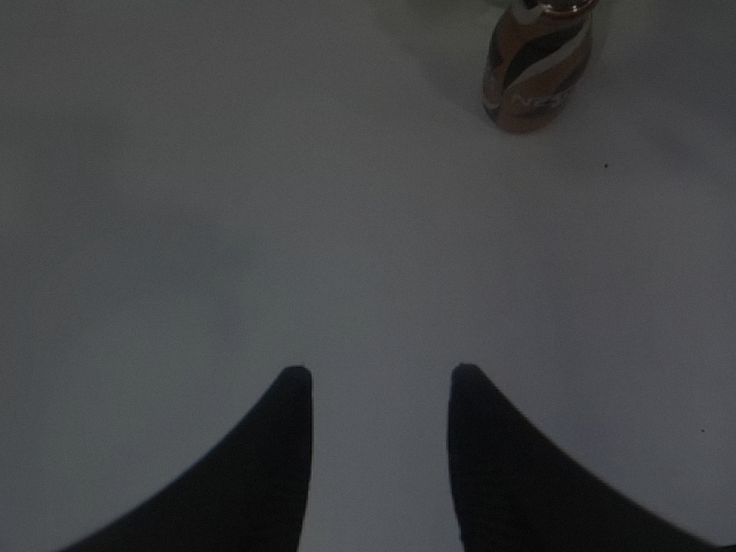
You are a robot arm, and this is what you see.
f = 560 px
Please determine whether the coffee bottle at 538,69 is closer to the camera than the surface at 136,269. Yes
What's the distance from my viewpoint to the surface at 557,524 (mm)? Its depth is about 66 millimetres.
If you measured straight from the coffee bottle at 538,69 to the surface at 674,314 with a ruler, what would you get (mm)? Straight line: 185 millimetres.
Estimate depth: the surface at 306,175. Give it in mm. Its depth is about 412 millimetres.
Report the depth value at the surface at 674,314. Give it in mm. About 369 millimetres from the camera.
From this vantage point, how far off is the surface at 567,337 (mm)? Roughly 375 millimetres from the viewpoint.
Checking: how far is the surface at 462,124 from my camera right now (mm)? 402 millimetres or so.
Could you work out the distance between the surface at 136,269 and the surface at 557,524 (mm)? approx 404 millimetres
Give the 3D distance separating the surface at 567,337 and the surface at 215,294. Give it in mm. It's about 246 millimetres.
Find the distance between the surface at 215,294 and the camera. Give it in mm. 410 millimetres from the camera.
